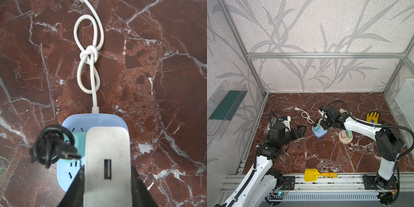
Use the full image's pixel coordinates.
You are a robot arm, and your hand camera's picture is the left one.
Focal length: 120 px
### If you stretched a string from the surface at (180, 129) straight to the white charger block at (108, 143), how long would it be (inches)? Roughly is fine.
5 in

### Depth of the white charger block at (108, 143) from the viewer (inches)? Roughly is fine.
3 in

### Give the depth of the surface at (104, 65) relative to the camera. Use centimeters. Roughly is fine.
20 cm

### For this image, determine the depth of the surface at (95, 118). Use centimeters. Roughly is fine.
16 cm

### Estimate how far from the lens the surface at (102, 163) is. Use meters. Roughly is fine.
0.08 m

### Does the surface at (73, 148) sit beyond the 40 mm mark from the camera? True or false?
true

